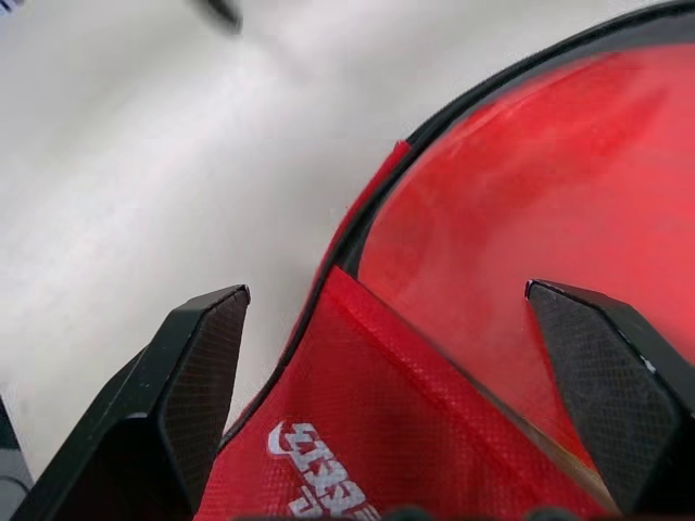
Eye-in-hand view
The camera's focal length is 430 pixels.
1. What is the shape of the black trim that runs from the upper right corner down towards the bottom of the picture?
A curved arc
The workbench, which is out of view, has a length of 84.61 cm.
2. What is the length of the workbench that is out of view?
The workbench has a length of 84.61 cm.
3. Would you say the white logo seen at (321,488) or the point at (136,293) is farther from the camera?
point at (136,293)
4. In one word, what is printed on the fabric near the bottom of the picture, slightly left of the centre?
Logo
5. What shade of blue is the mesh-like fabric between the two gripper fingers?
The fabric between the gripper fingers is red, not blue.
